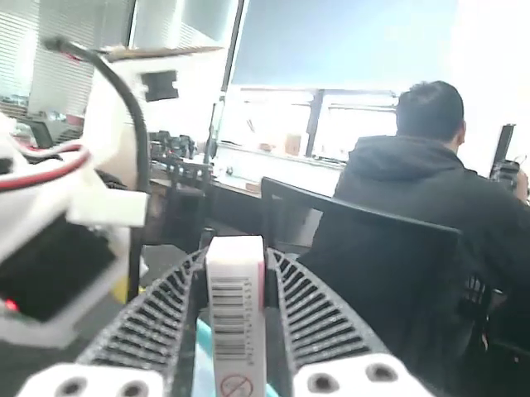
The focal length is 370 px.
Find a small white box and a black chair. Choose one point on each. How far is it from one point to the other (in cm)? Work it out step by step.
Small white box: at (236, 314), depth ≈ 12.1 cm
Black chair: at (364, 265), depth ≈ 67.3 cm
Difference in the image plane ≈ 21.4 cm
Depth difference = 67.3 - 12.1 = 55.2 cm
Straight-line distance = √(difference in the image plane² + depth difference²) = √(21.4² + 55.2²) = 59.2 cm
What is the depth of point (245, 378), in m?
0.13
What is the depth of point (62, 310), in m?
0.12
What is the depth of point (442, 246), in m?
0.60
